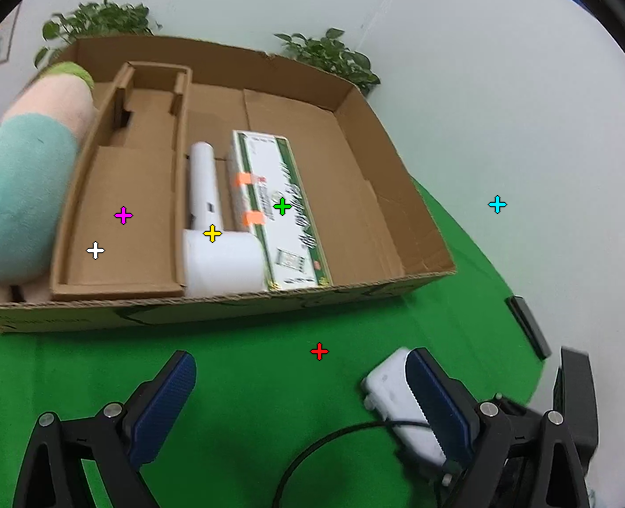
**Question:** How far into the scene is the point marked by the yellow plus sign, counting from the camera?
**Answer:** 6.7 inches.

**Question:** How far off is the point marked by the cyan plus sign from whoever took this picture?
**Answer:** 25.1 inches.

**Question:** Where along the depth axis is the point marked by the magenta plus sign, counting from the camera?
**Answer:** 5.5 inches.

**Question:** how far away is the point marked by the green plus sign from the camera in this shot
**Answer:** 9.0 inches.

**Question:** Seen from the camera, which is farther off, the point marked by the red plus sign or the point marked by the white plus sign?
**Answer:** The point marked by the red plus sign.

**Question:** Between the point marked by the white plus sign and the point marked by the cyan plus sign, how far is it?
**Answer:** 33.3 inches.

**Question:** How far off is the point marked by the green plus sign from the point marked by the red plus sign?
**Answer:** 5.0 inches.

